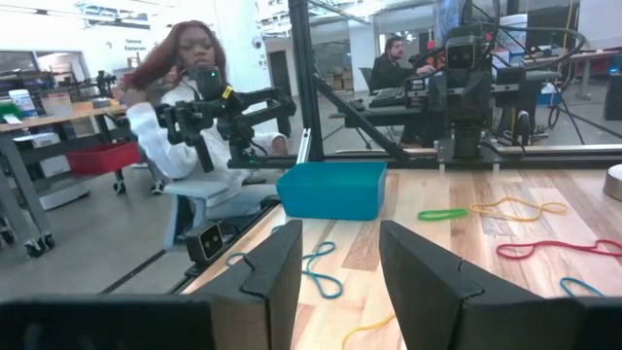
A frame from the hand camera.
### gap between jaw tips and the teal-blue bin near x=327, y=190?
41.6 cm

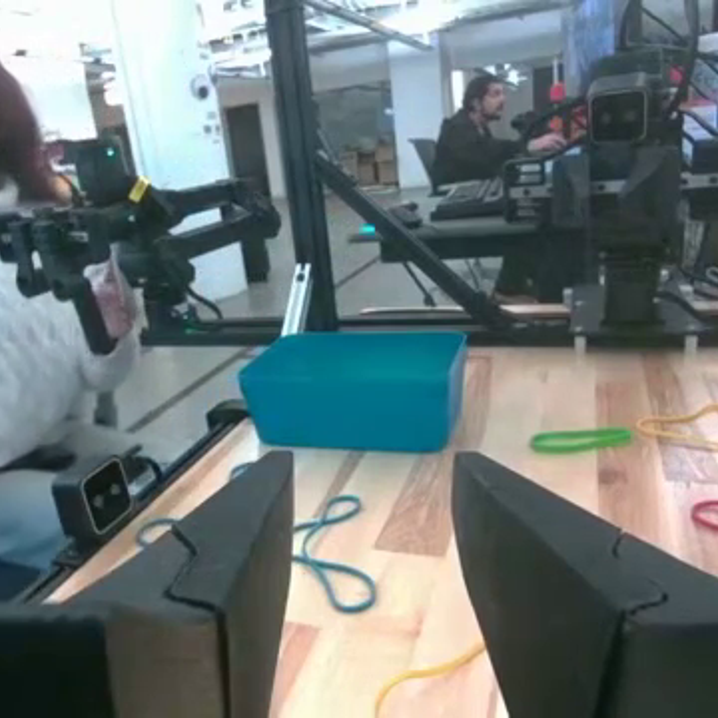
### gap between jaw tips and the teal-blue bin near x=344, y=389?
41.5 cm

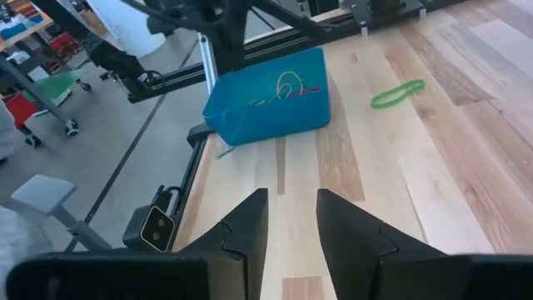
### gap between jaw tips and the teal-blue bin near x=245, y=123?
28.1 cm

